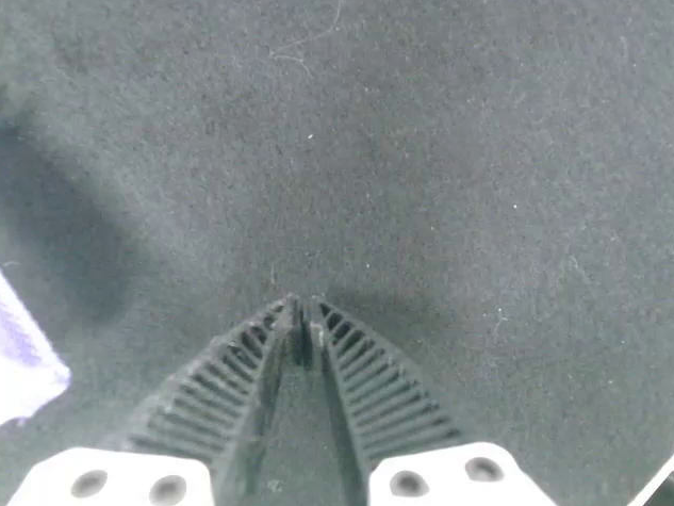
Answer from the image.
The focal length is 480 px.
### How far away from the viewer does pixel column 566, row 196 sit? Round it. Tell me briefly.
Pixel column 566, row 196 appears at a camera distance of 14 centimeters.

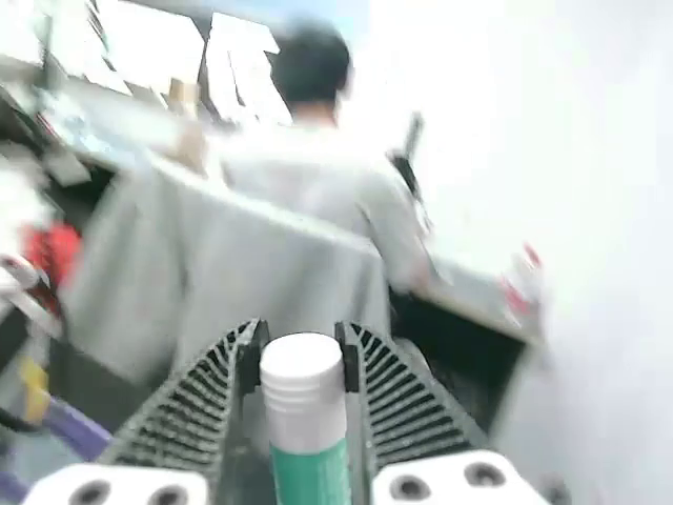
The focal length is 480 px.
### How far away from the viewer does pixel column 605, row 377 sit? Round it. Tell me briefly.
Pixel column 605, row 377 appears at a camera distance of 141 centimeters.

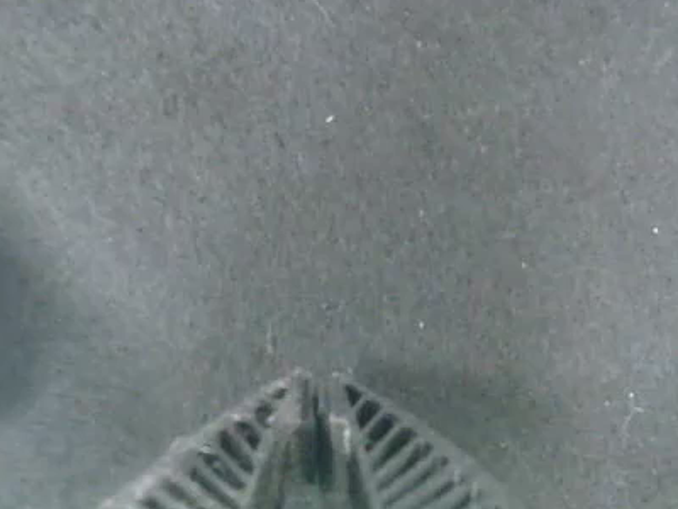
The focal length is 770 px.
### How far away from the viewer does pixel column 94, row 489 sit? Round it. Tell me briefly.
Pixel column 94, row 489 appears at a camera distance of 13 centimeters.

